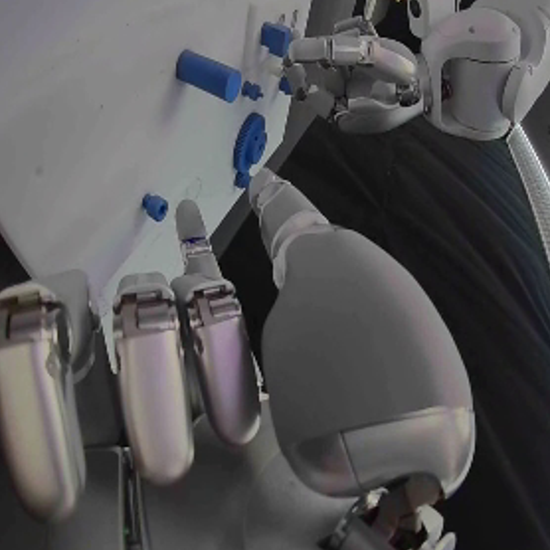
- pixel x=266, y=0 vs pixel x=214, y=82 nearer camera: pixel x=214, y=82
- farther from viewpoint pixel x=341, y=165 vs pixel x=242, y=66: pixel x=341, y=165
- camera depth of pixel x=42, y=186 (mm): 85
